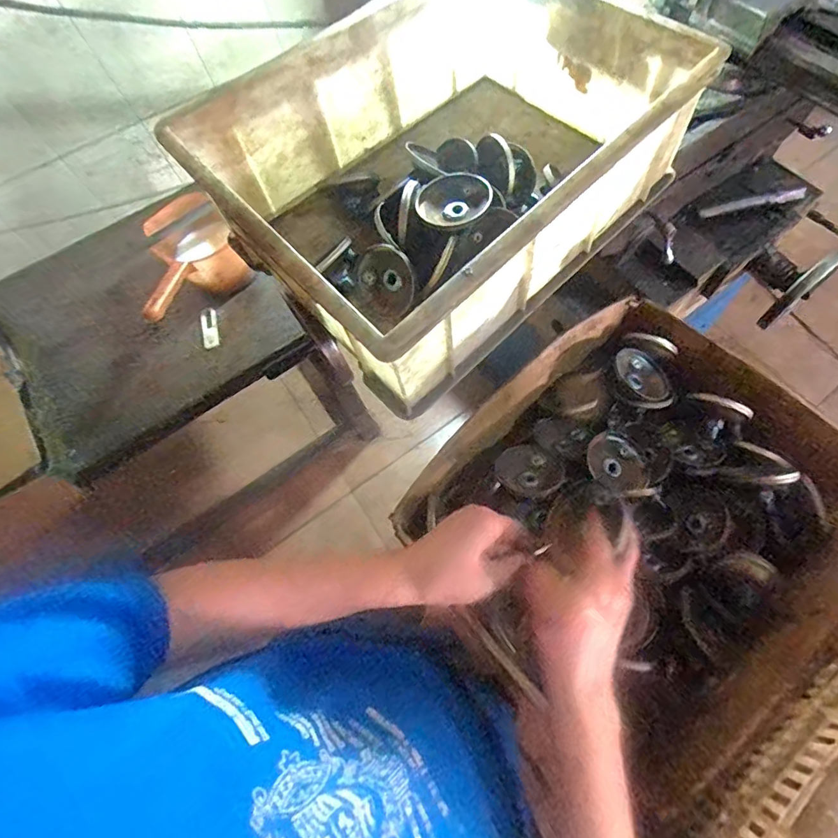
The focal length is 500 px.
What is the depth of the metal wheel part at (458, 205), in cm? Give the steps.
Edges: (414, 202), (492, 202)
Physical size: about 8.2 cm
Size in pixels = 492 - 414 = 78 px
Depth = focal length * physical size / size in pixels = 500 * 8.2 / 78 = 52.6 cm
